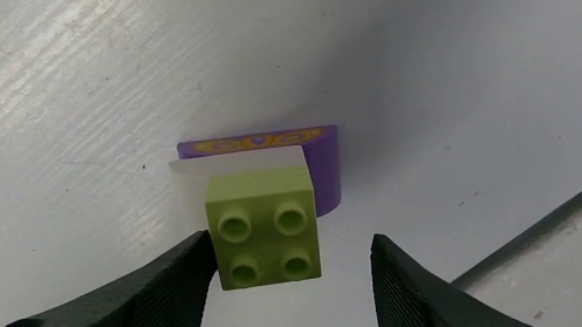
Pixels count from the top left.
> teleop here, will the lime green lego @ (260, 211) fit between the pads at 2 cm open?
No.
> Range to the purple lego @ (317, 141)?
Around 16.8 cm.
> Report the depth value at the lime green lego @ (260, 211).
Around 13.3 cm.
